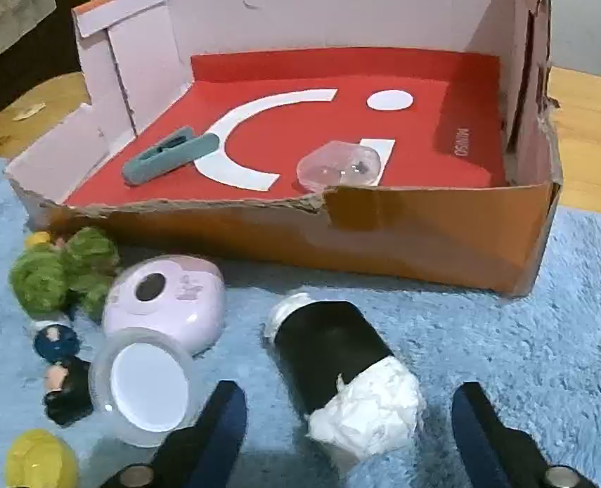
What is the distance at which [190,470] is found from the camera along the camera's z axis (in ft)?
0.243

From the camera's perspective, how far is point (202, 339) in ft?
0.493

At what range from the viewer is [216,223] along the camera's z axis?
0.156 metres

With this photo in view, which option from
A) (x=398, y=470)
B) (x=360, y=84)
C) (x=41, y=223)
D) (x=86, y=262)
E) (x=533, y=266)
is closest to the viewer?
(x=398, y=470)

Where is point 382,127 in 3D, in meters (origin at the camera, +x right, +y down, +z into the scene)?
(0.048, -0.072, 0.256)

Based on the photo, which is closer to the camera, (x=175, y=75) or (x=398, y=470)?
(x=398, y=470)

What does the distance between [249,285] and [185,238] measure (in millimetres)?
33

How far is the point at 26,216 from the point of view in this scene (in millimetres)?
258

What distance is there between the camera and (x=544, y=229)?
128 mm

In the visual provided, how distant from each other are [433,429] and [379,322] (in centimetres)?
4.6

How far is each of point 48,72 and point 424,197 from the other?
1.607m

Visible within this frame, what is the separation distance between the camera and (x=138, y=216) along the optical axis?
0.533ft

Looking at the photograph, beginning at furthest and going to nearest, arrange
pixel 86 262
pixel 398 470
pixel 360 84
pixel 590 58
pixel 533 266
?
pixel 590 58, pixel 360 84, pixel 86 262, pixel 533 266, pixel 398 470

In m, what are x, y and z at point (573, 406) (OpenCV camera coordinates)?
(0.090, 0.053, 0.116)

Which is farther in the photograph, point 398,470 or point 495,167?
point 495,167

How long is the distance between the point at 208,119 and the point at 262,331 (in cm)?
19.5

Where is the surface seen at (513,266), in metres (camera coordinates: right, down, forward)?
(0.075, 0.007, 0.140)

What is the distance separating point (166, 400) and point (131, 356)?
20 millimetres

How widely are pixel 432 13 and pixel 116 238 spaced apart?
246 millimetres

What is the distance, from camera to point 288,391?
140 millimetres

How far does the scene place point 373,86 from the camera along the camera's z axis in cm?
30.0

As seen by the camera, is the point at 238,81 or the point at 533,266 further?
the point at 238,81

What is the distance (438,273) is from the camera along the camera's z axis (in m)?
0.156
